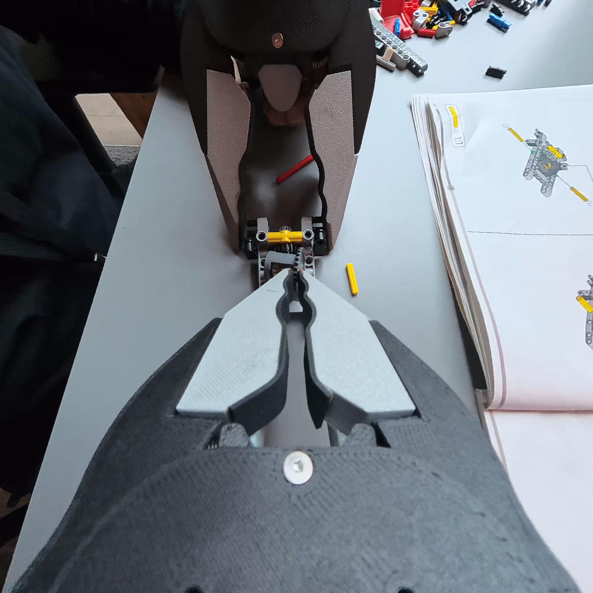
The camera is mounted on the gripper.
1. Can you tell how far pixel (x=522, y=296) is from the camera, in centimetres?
16.4 cm or so.
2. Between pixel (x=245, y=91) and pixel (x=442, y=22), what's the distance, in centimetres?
Best guess: 24.8 cm.
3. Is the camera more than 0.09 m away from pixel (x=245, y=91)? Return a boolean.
True
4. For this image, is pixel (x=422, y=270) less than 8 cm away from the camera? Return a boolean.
False
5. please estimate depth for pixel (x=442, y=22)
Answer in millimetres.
Somewhere near 243 mm.
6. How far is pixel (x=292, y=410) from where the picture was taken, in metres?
0.162 m or so.
